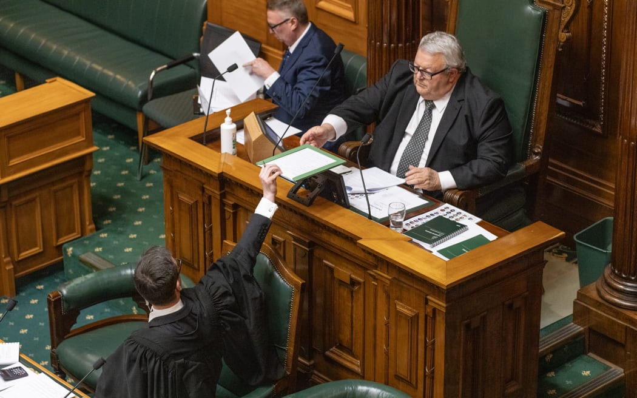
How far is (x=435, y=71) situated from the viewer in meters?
8.58

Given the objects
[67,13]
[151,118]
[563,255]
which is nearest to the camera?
[563,255]

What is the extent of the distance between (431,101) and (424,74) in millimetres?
287

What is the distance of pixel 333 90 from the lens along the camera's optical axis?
1040 centimetres

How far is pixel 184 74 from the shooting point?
13469 millimetres

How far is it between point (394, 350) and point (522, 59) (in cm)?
204

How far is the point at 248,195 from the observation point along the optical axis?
326 inches

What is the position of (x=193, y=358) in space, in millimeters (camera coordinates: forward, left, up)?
(6695, 418, -533)

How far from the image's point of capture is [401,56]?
32.5 ft

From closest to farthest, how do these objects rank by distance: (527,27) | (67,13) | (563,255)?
(527,27)
(563,255)
(67,13)

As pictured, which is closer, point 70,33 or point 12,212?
point 12,212

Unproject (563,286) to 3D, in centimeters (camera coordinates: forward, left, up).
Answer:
(979, -119, -43)

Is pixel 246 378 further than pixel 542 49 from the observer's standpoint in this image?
No

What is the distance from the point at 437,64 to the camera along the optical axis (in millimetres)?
8555

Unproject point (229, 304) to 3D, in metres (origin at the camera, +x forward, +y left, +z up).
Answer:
(7.02, 0.31, -0.37)

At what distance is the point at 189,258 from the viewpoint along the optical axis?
918 cm

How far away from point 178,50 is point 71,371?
6009 mm

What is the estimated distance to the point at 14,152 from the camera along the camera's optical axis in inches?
412

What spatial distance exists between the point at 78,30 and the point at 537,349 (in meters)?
7.90

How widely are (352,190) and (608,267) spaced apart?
121 cm

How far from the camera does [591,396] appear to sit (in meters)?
8.35

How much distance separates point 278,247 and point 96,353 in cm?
85

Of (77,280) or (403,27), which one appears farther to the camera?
(403,27)
